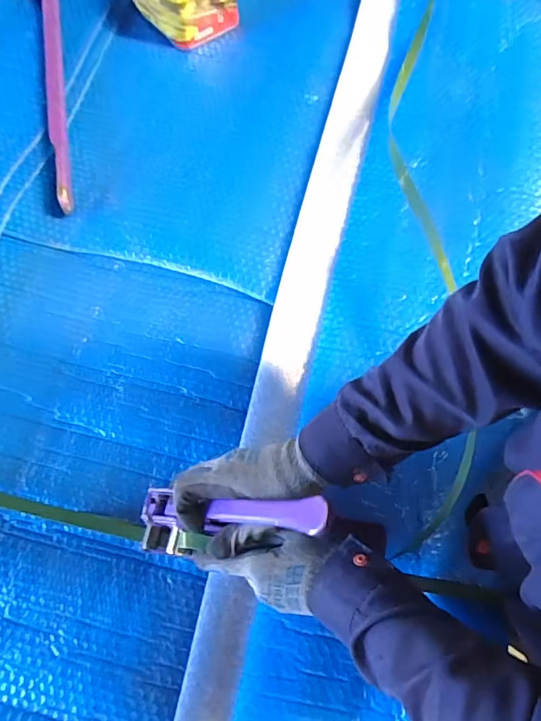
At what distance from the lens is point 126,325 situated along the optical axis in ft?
2.15

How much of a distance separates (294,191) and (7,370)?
0.42 m

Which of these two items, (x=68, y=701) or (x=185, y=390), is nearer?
(x=68, y=701)

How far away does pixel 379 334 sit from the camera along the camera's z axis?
600 millimetres

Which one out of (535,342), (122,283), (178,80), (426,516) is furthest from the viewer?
(178,80)

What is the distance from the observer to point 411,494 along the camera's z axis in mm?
522

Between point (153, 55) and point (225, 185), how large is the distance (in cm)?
27.6

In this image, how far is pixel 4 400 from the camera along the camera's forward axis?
0.62 m

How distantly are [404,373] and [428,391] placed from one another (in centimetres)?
2.4

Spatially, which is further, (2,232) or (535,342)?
(2,232)

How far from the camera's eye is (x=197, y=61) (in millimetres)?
837

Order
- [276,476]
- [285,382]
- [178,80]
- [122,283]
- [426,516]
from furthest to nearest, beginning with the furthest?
[178,80] → [122,283] → [285,382] → [426,516] → [276,476]

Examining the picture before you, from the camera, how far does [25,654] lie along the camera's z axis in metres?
0.48

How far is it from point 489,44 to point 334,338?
1.616ft

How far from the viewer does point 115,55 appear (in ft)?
2.76

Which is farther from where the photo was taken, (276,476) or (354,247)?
(354,247)

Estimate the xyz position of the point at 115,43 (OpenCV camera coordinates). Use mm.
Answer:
(-217, -447, 856)

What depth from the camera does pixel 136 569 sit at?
521mm

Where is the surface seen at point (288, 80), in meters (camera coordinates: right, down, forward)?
(0.034, -0.381, 0.791)

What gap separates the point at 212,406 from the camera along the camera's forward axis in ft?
1.93

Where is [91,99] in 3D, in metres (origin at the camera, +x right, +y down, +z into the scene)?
(-0.241, -0.348, 0.805)

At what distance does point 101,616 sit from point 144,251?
43.9 centimetres

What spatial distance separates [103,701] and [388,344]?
1.579ft
